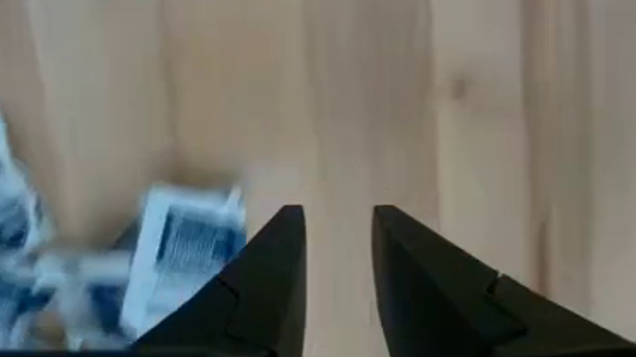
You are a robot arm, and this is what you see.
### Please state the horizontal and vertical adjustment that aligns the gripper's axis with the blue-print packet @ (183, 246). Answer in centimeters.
Left: 4.9 centimeters; down: 4.2 centimeters

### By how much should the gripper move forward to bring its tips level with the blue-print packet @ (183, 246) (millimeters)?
About 63 millimeters

